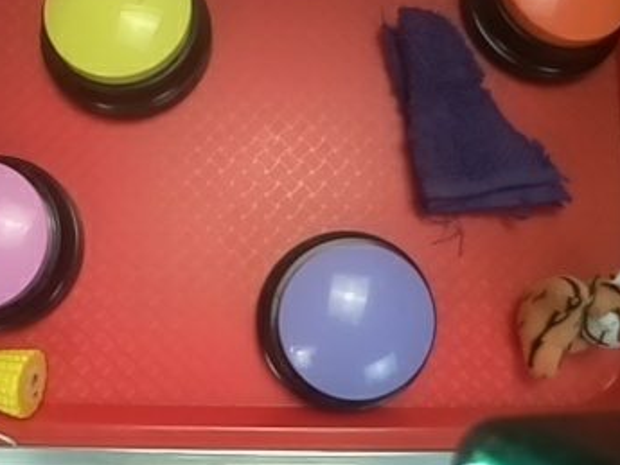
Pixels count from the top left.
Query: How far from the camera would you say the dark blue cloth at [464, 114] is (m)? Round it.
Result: Approximately 0.28m.
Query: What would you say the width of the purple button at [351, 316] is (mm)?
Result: Approximately 79mm.
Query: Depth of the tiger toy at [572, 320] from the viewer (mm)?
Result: Approximately 263mm.
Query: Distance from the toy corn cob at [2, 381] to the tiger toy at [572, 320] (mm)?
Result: Approximately 260mm.
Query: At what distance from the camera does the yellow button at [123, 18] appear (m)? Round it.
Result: Approximately 0.27m.
